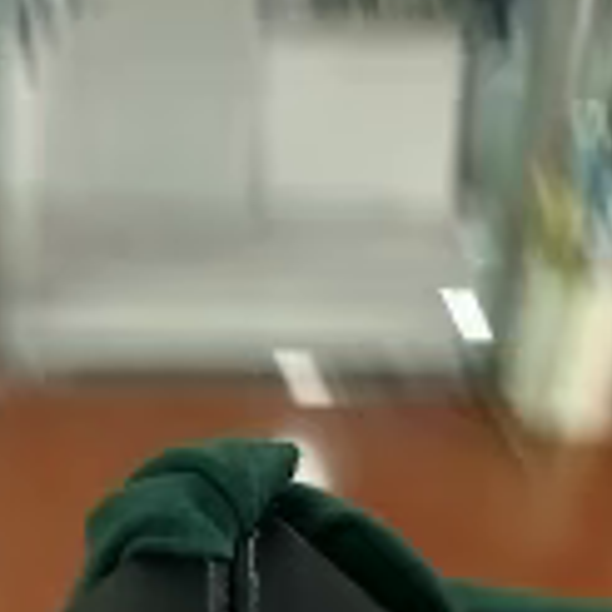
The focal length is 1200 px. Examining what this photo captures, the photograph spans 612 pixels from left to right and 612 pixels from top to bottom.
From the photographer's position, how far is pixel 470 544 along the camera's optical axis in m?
1.114

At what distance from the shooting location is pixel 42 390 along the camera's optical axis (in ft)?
4.343

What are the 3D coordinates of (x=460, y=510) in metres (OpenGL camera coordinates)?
(0.150, -0.200, -1.169)

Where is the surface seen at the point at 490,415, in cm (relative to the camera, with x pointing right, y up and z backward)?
(20.8, -12.4, -136.1)

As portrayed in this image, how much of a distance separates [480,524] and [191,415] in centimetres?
34.2

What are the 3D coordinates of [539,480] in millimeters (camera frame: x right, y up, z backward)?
(241, -180, -1240)

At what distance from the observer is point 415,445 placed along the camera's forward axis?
128.4cm

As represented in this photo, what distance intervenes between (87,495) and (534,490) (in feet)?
1.477

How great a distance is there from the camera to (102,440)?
123.4cm

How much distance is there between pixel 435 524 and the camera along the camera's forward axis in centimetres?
114.0

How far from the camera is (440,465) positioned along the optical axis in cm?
125.1

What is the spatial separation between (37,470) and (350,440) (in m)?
0.333

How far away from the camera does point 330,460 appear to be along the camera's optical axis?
48.79 inches

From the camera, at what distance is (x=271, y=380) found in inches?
55.01

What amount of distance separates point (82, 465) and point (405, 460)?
335 mm

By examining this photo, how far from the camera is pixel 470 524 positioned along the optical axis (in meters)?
1.145

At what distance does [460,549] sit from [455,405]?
294 millimetres
